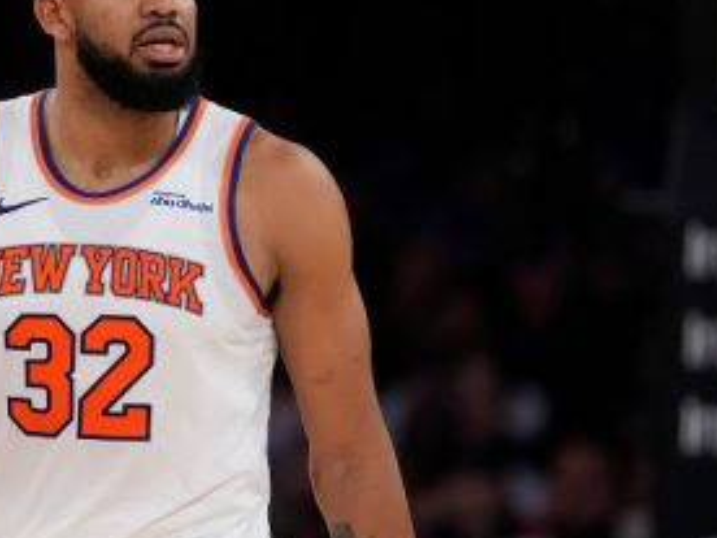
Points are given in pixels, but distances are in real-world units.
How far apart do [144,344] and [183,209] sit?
0.79 ft

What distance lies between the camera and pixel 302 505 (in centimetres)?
2340

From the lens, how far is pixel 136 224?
11.9m

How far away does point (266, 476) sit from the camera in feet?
40.3

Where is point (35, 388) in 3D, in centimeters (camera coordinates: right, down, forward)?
(-53, 19, 1197)

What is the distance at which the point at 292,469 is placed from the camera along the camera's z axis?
78.1ft

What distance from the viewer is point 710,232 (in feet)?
62.4

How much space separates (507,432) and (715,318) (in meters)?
5.21

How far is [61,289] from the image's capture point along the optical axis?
11945 mm

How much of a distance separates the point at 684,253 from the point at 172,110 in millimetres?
7113

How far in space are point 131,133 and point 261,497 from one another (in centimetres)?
64

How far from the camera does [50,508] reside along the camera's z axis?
11946 millimetres

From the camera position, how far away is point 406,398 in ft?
81.1

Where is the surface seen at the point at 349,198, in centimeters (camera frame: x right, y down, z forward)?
(-3, -26, 2741)

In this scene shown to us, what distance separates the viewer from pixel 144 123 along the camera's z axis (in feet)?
39.8

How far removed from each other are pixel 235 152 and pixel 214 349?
375 millimetres

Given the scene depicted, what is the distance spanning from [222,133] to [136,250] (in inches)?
14.5

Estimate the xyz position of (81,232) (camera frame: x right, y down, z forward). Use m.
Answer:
(-0.45, -0.06, 11.98)
